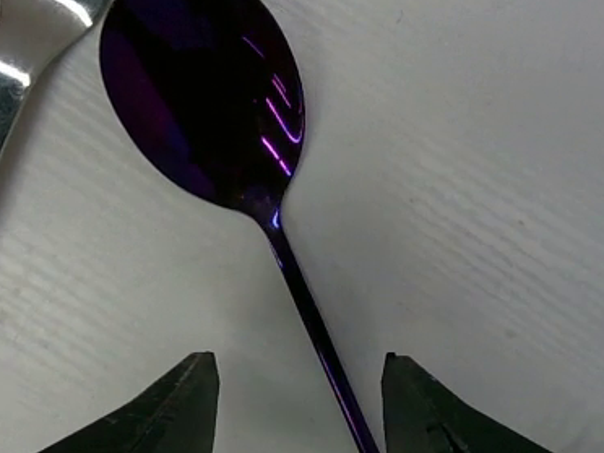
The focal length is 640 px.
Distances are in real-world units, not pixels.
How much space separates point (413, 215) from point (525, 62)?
42mm

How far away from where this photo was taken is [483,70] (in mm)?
147

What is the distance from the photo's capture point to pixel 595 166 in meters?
0.152

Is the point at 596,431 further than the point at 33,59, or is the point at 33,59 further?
the point at 596,431

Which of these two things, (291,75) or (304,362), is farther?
(304,362)

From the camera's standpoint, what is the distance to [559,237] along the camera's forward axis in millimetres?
155

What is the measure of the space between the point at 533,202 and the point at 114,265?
0.335ft

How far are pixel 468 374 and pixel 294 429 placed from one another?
0.047 metres

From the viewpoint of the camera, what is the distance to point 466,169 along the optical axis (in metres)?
0.152

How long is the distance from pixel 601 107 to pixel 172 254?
106mm

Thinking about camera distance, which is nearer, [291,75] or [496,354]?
[291,75]

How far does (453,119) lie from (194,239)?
6.7 centimetres

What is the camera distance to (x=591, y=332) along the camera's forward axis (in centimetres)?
16.0

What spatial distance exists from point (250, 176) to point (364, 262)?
35 millimetres

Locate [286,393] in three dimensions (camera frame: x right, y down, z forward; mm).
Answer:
(-4, 43, 163)

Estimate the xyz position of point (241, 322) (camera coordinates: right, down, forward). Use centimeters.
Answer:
(-1.5, 2.4, 15.9)

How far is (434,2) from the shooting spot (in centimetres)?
14.4

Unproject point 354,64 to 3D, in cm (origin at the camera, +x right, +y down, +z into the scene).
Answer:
(1.2, -3.6, 14.7)

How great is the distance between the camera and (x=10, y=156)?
0.150 metres

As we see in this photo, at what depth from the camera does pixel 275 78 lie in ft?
0.459

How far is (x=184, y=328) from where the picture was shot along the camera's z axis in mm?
159
